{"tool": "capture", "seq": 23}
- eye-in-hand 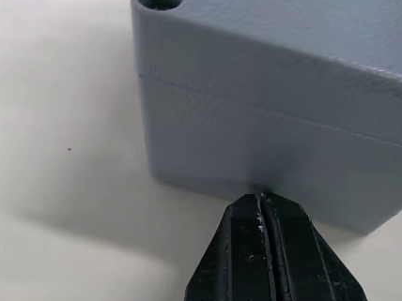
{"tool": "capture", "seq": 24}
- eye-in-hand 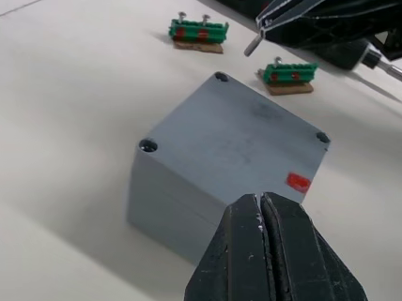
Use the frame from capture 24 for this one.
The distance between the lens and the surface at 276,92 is 0.293 m.
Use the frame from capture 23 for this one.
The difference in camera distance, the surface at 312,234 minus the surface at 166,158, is -0.023 m.
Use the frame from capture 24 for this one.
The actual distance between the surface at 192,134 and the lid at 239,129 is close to 0.024 m.
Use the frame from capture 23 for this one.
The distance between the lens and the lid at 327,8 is 0.069 m.
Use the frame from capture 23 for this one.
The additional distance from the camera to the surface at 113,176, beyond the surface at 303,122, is 0.036 m.
